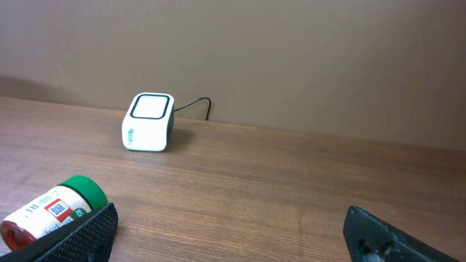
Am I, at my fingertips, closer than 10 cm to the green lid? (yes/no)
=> no
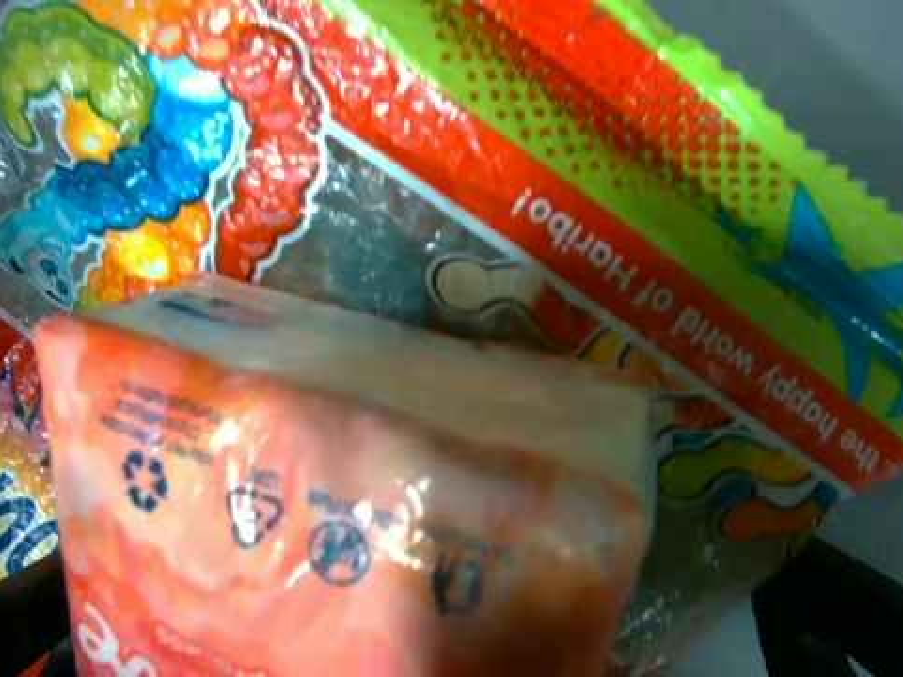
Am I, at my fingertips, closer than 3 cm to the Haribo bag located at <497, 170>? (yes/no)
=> no
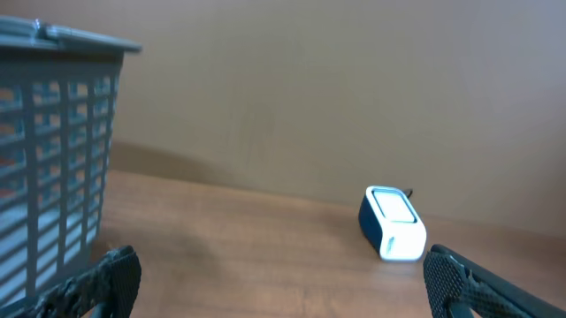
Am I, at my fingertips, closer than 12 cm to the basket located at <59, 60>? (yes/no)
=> no
